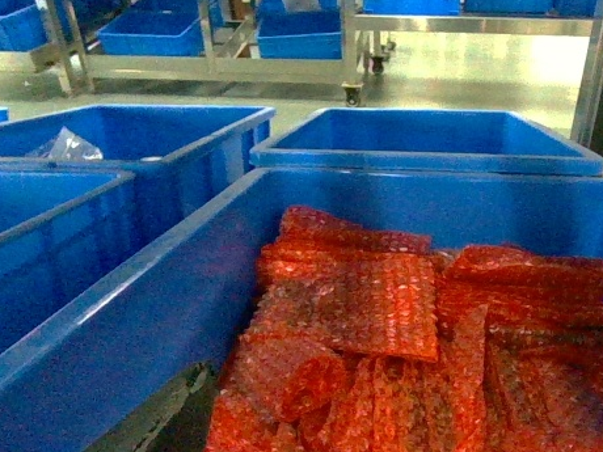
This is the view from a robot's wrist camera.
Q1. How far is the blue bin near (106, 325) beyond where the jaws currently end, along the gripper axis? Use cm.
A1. 12.0

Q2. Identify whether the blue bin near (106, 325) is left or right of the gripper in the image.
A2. left

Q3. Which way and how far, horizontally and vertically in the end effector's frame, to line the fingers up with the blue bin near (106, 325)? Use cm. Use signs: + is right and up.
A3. (-13.8, -8.1)

